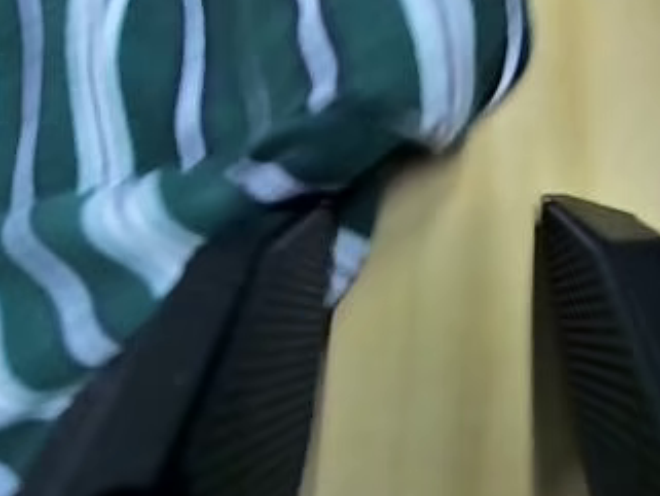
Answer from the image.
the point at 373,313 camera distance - 106 mm.
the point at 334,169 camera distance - 97 mm.
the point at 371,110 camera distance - 94 mm.
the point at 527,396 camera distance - 94 mm.
